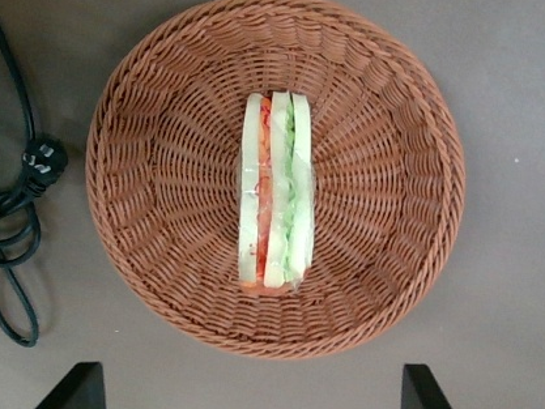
Lining up the fingers on the basket near (396, 110) means moving them 92 mm right and 88 mm up.
Measured at the fingertips, my distance to the sandwich near (277, 191) is 202 mm.
The approach-axis offset between the TCP and the basket near (396, 110) is 246 mm.
